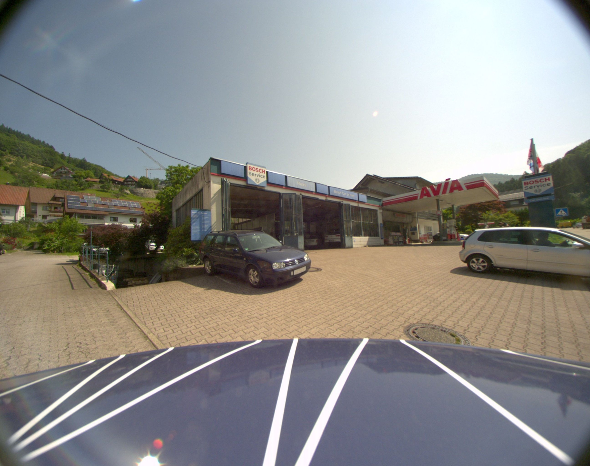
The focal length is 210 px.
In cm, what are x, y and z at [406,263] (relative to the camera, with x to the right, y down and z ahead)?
(501, 127, 938)

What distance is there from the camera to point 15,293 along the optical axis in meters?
6.26

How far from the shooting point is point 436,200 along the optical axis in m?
18.8

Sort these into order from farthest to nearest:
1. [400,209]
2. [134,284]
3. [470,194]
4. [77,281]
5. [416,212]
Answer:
[416,212], [400,209], [470,194], [134,284], [77,281]

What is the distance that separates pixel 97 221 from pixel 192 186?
5585cm

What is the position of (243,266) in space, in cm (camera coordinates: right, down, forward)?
(-139, 82, 551)

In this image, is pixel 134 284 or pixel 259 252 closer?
pixel 259 252

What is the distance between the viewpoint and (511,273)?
6021 millimetres

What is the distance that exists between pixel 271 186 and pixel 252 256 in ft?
24.4

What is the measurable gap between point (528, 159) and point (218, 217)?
68.5 feet

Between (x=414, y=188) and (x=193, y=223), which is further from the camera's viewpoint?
(x=414, y=188)

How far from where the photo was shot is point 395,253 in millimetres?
12689

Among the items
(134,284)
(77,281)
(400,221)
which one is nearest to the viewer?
(77,281)

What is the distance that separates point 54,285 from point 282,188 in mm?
10524

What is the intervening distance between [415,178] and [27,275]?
113ft

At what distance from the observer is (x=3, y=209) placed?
43682mm

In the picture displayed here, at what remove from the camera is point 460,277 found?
6.81 meters

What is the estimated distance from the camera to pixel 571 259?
5.16 meters

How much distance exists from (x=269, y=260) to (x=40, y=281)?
372 inches

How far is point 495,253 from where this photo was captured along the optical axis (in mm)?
6270

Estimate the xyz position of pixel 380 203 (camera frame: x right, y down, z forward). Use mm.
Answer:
(8556, -3243, 20922)

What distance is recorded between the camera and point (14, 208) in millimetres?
44613

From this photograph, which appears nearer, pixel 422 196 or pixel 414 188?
pixel 422 196
